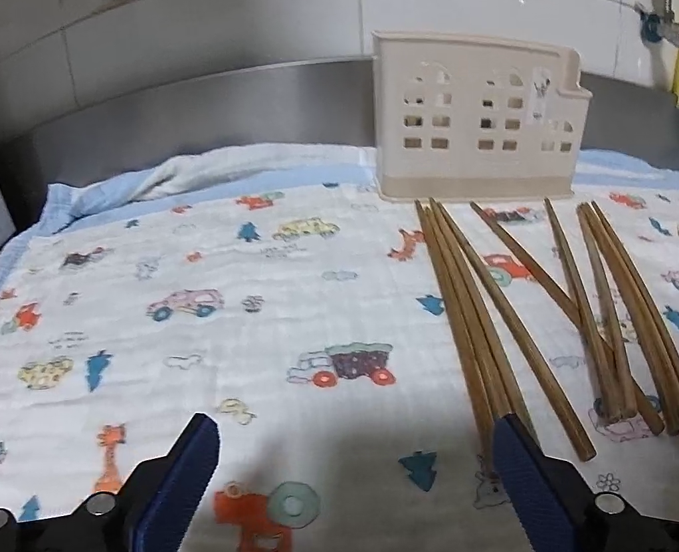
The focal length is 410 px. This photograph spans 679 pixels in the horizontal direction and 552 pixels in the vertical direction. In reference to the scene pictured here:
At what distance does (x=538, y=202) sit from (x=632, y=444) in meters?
0.244

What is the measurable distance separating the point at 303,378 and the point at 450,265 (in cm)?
12.6

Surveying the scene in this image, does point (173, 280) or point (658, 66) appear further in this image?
point (658, 66)

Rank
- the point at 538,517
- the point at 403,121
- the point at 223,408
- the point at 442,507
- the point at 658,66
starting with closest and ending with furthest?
the point at 538,517
the point at 442,507
the point at 223,408
the point at 403,121
the point at 658,66

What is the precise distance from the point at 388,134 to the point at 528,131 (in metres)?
0.119

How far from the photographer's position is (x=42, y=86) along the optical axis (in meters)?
0.353

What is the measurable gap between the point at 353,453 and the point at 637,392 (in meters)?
0.152

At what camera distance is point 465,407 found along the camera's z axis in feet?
0.588

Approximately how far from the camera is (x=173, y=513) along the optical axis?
7.3 cm

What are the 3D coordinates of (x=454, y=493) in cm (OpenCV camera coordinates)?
(4.7, 8.8, 14.6)

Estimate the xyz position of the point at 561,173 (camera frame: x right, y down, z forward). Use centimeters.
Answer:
(20.5, -9.9, 33.4)

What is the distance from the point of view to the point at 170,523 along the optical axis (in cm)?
7.1

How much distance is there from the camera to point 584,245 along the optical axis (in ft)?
0.916

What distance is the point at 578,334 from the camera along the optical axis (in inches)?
8.25

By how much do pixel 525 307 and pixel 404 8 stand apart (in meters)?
0.331

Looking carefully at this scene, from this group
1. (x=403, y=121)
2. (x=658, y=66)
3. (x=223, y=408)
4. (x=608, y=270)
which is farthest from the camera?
(x=658, y=66)

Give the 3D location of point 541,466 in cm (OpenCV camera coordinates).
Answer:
(4.6, 4.3, 7.7)

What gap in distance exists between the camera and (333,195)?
0.362m

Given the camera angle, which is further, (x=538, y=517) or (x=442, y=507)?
(x=442, y=507)

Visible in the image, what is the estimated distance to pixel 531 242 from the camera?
28.6 cm

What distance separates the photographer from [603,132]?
16.64 inches

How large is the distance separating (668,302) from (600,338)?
0.092 metres

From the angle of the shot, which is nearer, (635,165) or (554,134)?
(554,134)
